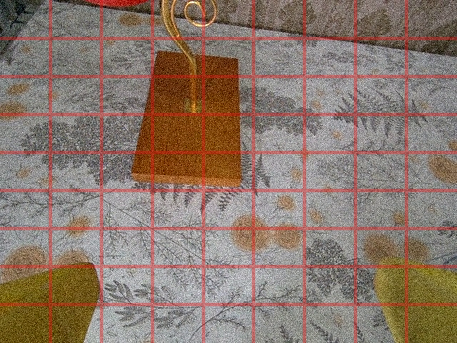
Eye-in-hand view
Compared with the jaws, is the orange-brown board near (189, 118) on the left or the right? left
